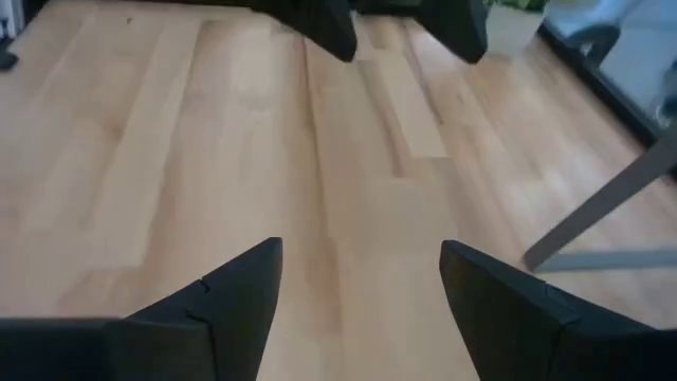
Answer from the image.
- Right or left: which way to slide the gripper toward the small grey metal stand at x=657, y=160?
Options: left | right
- right
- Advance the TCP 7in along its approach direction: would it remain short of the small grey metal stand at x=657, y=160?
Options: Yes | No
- No
